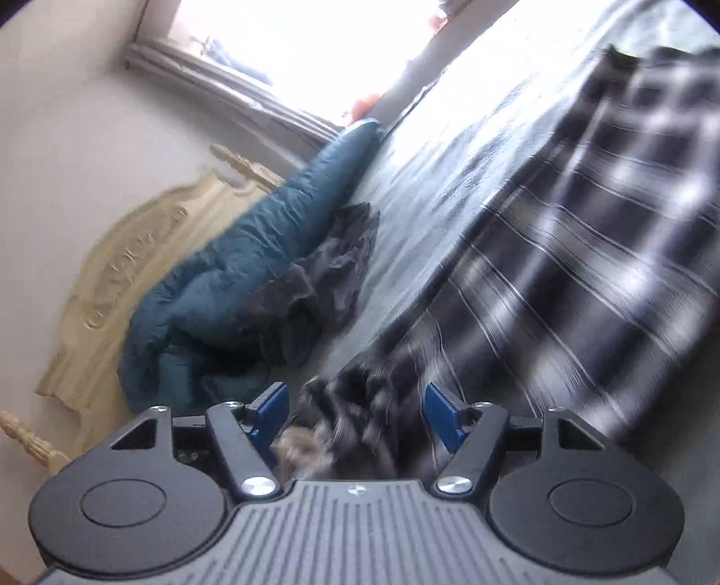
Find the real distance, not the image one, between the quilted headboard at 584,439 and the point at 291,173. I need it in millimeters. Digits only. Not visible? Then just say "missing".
missing
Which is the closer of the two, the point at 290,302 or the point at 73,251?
point at 290,302
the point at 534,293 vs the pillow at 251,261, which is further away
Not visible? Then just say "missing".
pillow at 251,261
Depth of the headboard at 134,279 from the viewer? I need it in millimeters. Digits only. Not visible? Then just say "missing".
1186
